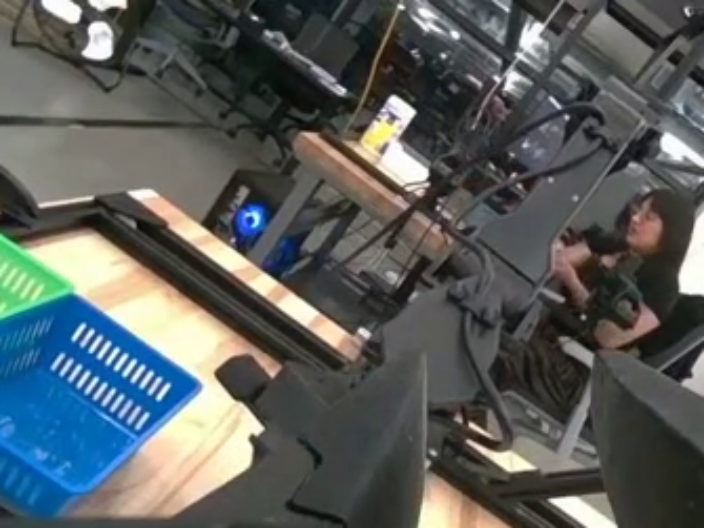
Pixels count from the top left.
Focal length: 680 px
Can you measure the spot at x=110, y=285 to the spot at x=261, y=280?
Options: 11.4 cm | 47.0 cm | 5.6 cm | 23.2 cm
23.2 cm
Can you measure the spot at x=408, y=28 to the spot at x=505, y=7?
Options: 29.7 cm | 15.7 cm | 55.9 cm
55.9 cm
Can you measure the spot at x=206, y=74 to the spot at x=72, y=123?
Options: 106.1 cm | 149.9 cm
149.9 cm
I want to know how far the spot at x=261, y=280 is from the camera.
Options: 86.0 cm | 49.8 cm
86.0 cm
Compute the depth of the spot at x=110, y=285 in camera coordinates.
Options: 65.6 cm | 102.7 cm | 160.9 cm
65.6 cm
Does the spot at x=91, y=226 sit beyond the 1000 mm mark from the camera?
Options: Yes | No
No
